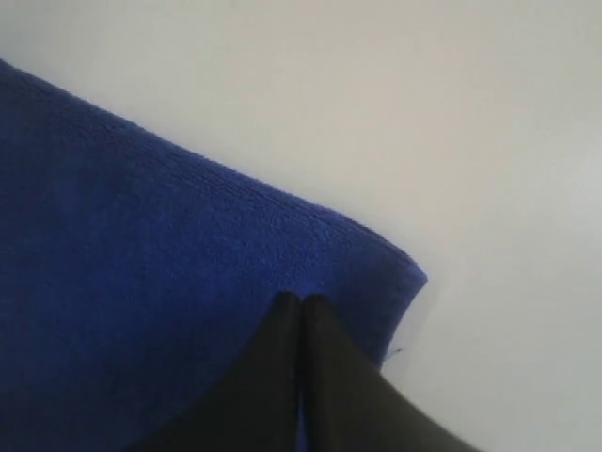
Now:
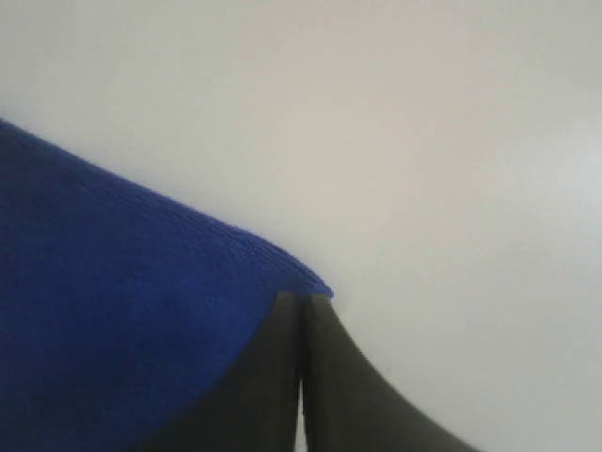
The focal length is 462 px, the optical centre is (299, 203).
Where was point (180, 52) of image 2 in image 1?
[287, 19]
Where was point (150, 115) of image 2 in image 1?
[255, 87]
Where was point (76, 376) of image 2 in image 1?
[182, 366]
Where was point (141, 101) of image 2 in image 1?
[246, 72]
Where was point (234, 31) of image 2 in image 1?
out of view
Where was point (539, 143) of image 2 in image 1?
out of view
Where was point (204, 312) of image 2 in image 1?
hidden
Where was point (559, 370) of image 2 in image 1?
out of view
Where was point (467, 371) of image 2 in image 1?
[599, 380]
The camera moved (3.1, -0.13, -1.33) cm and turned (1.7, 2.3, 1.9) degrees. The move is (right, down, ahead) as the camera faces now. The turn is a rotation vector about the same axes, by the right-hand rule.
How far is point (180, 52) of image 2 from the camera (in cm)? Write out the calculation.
In image 1: (287, 19)
Lens distortion: small
Corrected for the turn = (287, 19) rotated by (-1.7, -2.3, -1.9) degrees = (263, 35)
Parallax in x = 263 − 180 = 83 px
Pixels from centre = 263 − 299 = -36 px
Depth = (focal length × move right − pixels from centre × move ahead) / parallax = (462 × 3.1 − (-36) × (-1.33)) / 83 = (1432.2 − 47.88) / 83 = 1384.32 / 83 = 16.7 cm
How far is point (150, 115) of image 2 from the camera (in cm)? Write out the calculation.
In image 1: (255, 87)
Lens distortion: small
Corrected for the turn = (255, 87) rotated by (-1.7, -2.3, -1.9) degrees = (233, 103)
Parallax in x = 233 − 150 = 83 px
Pixels from centre = 233 − 299 = -66 px
Depth = (focal length × move right − pixels from centre × move ahead) / parallax = (462 × 3.1 − (-66) × (-1.33)) / 83 = (1432.2 − 87.78) / 83 = 1344.42 / 83 = 16.2 cm
